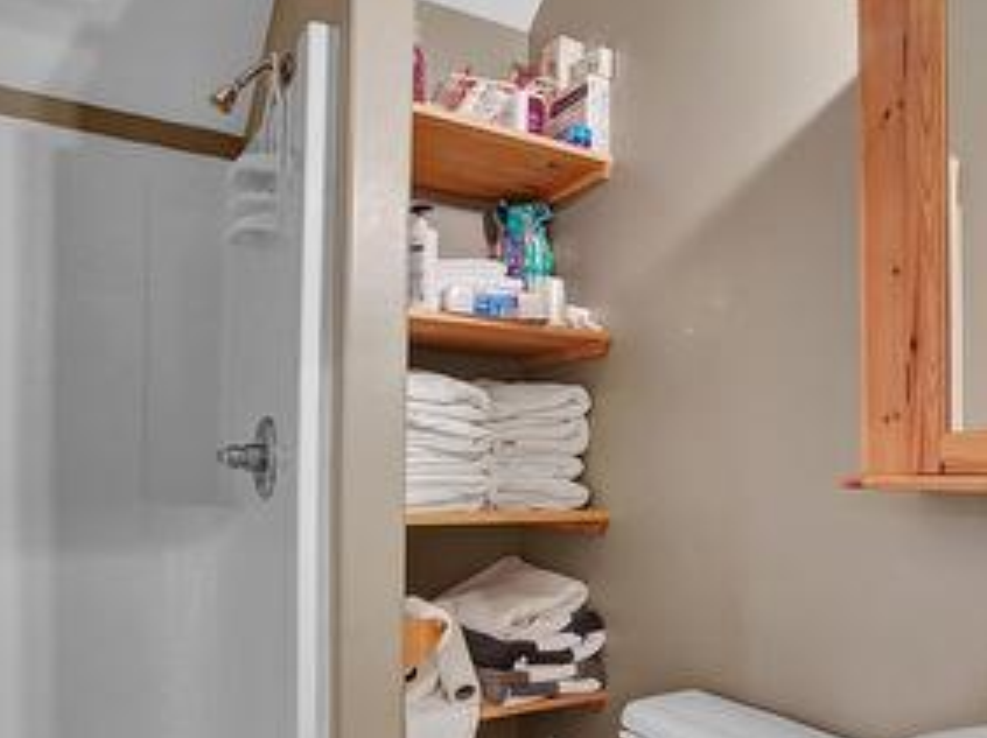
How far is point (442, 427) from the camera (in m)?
1.71
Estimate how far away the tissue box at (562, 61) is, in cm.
188.3
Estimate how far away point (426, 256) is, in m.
1.69
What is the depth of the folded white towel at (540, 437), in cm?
186.2
